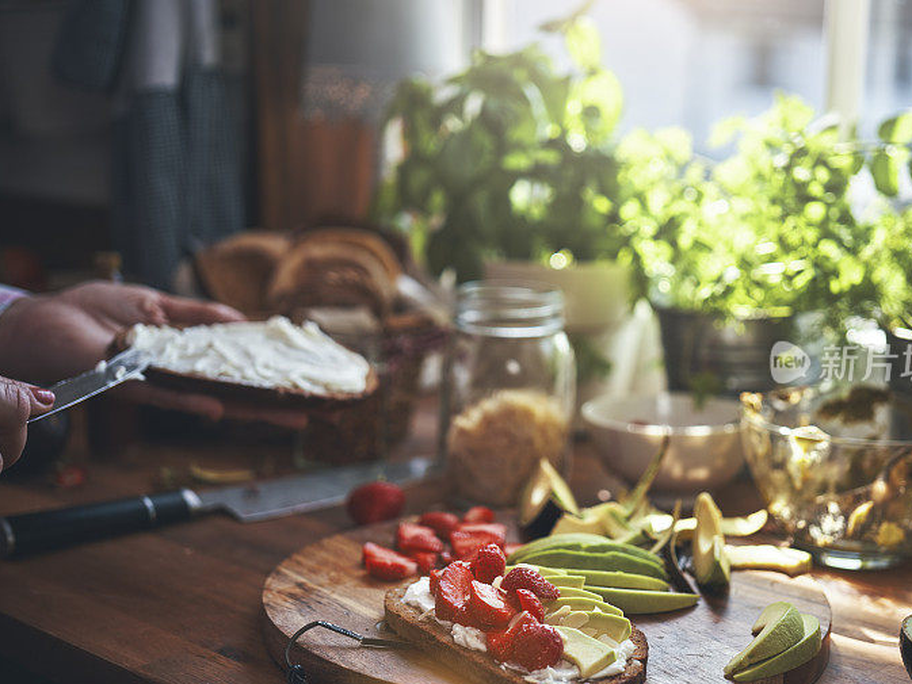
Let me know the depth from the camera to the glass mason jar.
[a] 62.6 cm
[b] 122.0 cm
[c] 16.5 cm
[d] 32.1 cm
b

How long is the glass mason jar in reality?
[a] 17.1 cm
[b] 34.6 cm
a

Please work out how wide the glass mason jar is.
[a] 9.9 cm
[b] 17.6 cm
a

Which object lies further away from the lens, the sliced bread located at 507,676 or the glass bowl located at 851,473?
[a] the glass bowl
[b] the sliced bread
a

